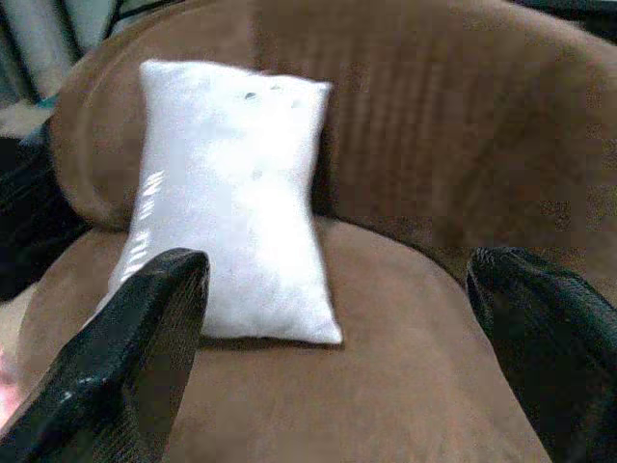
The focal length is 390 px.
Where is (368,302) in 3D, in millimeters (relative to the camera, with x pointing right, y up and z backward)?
(83, -104, -540)

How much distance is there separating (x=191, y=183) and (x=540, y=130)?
16.85 inches

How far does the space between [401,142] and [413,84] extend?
87mm

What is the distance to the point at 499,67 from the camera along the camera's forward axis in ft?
1.755

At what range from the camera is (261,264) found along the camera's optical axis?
42.6 cm

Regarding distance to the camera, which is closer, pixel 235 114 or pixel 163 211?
pixel 163 211

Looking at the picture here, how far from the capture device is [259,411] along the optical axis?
41.1cm

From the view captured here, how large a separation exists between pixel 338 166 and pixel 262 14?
0.913 feet

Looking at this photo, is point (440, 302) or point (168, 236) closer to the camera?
point (168, 236)

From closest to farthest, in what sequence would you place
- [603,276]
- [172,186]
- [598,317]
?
[598,317] < [603,276] < [172,186]

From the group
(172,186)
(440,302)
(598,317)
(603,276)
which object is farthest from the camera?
(440,302)

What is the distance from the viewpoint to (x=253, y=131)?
503 millimetres

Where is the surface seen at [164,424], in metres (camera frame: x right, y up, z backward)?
(-0.027, -0.037, -0.073)

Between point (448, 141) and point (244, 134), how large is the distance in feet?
0.978

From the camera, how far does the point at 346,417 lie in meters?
0.413

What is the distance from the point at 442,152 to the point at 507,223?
145 mm

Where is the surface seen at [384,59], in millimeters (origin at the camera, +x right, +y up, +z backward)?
(117, 259, -604)

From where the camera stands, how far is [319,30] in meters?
0.629

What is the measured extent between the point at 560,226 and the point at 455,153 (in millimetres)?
189

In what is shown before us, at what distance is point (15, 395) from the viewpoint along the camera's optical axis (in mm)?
485

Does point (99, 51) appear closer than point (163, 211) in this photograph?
No

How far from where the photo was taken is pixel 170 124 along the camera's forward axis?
51.2 centimetres

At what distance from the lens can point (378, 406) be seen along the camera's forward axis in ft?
1.392
